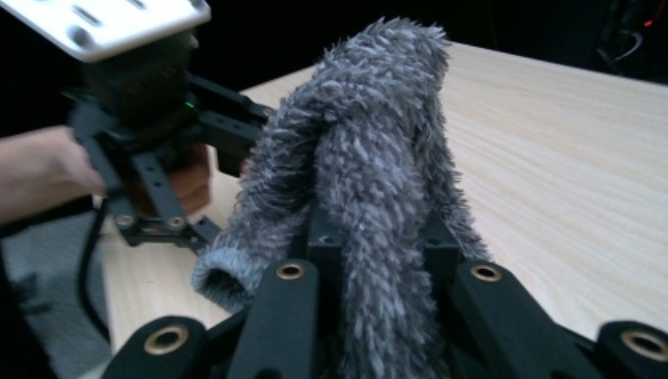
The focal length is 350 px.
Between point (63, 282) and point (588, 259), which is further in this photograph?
point (63, 282)

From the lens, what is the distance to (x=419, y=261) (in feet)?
0.236

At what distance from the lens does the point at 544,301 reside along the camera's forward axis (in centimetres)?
21.7

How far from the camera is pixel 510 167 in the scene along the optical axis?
325 mm

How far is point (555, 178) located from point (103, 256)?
40.5 centimetres

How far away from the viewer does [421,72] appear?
0.081 meters

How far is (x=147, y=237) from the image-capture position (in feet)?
0.546

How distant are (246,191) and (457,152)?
0.305m

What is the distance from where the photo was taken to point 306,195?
9.1 centimetres

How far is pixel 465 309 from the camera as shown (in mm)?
62

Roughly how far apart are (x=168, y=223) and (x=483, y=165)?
283mm

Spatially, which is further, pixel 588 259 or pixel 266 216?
pixel 588 259

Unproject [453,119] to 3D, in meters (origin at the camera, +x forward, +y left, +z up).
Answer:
(0.411, -0.141, 0.083)

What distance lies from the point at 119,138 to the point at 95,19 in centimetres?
5.5

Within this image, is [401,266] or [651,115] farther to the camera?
[651,115]

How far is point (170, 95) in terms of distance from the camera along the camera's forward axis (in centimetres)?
19.7

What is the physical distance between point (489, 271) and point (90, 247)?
386 millimetres

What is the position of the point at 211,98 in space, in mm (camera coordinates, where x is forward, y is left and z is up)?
(212, 75, 56)

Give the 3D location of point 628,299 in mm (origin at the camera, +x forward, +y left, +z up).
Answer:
(210, -180, -67)

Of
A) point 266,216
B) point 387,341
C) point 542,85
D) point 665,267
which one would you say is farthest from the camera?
point 542,85

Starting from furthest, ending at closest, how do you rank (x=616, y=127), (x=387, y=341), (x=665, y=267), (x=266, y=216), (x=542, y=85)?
1. (x=542, y=85)
2. (x=616, y=127)
3. (x=665, y=267)
4. (x=266, y=216)
5. (x=387, y=341)

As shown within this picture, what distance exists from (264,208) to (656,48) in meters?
2.049

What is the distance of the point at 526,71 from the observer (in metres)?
0.488
